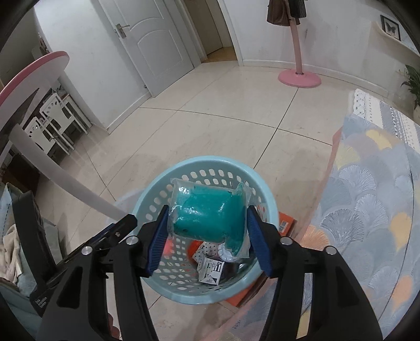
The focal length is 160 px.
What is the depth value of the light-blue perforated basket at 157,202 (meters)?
0.336

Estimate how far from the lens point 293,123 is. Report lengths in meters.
0.750

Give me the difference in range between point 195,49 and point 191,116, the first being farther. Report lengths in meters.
0.725

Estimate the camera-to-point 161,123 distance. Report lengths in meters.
1.171

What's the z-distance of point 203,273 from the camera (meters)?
0.264

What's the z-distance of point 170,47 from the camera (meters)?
1.501

